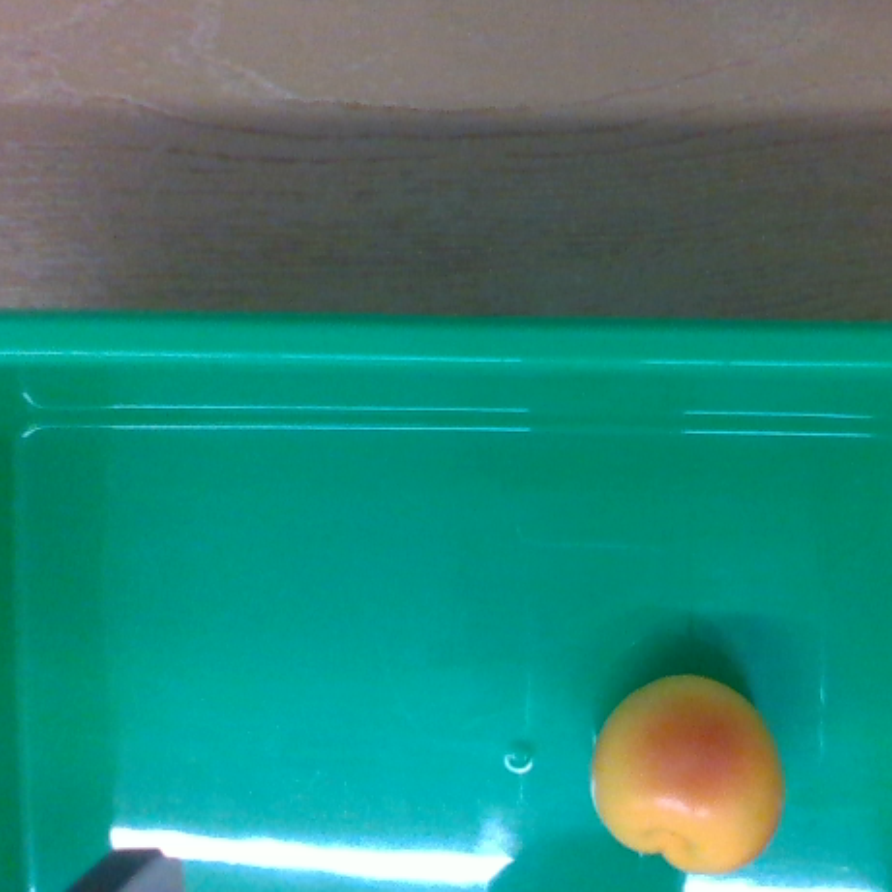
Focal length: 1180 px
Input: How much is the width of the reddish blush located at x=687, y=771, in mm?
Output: 30 millimetres.
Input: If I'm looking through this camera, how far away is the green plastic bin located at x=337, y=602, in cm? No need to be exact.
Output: 41 centimetres.
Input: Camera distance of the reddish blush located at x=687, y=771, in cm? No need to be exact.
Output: 36 centimetres.
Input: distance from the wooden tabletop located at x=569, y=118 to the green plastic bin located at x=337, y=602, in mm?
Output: 185 millimetres.
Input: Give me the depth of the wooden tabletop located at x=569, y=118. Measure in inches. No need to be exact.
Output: 16 inches.
